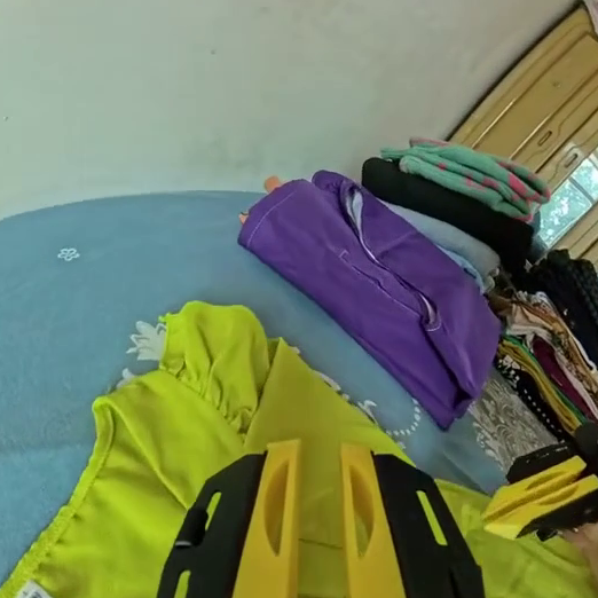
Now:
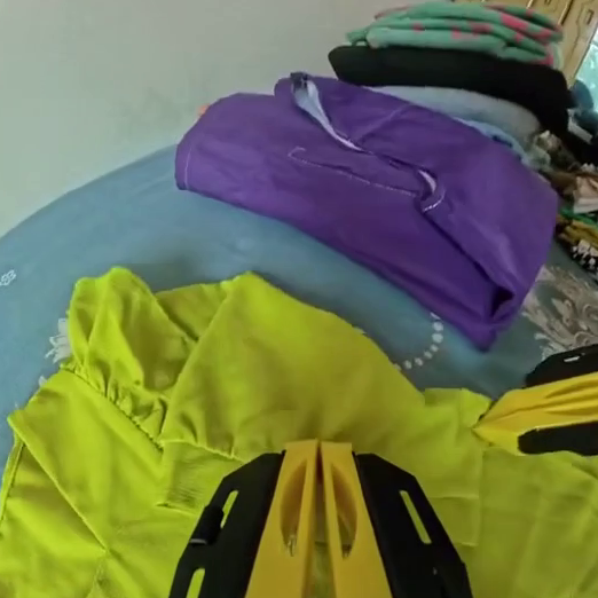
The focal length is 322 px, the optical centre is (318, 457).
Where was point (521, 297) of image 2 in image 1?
[473, 398]
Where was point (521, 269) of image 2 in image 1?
[475, 379]
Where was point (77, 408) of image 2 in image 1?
[181, 411]
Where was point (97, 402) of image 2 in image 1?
[206, 412]
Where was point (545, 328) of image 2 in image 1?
[479, 419]
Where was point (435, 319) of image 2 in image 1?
[416, 404]
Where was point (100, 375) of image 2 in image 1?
[217, 391]
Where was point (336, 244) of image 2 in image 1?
[357, 336]
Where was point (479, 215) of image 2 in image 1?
[456, 339]
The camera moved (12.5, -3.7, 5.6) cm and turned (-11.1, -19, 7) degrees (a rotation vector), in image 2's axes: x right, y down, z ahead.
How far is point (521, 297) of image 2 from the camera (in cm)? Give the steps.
In image 1: (473, 398)
Lens distortion: too large to triangulate
Depth by eye: about 21.7 cm
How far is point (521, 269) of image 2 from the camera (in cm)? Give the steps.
In image 1: (475, 379)
Lens distortion: too large to triangulate
Depth by eye: about 21.5 cm
